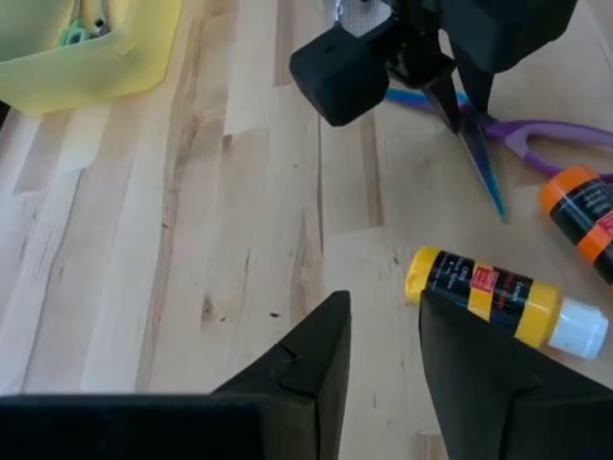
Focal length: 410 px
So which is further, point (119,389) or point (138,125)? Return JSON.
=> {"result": "point (138,125)"}
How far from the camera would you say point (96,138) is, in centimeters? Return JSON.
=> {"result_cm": 41.8}
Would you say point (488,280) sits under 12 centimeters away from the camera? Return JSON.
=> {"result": false}
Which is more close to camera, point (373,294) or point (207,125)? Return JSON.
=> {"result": "point (373,294)"}
